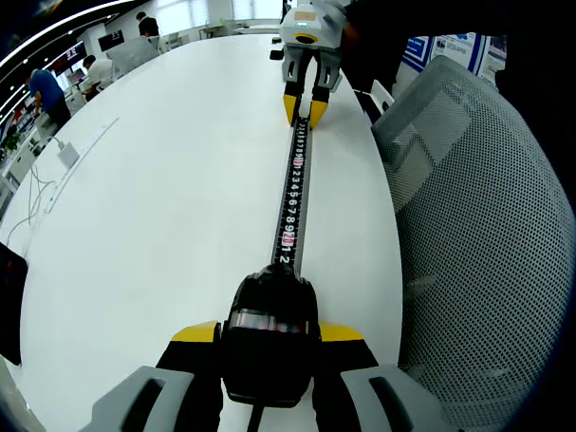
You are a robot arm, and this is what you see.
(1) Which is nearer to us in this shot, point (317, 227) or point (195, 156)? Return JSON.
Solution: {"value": "point (317, 227)"}
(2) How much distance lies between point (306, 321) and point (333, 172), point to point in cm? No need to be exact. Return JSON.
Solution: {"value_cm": 20}
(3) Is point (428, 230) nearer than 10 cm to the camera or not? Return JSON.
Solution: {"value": false}
